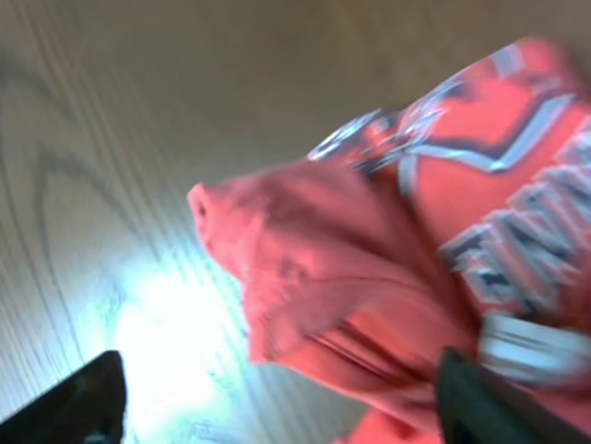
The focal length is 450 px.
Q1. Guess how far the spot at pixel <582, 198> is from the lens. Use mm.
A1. Roughly 169 mm.

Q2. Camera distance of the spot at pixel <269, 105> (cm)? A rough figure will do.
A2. It's about 28 cm away.

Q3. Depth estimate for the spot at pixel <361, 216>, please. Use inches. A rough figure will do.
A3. The spot at pixel <361, 216> sits about 6 in away.

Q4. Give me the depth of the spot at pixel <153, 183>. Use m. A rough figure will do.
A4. 0.29 m from the camera.

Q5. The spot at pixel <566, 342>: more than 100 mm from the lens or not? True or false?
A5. true

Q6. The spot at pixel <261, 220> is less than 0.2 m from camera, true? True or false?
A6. true

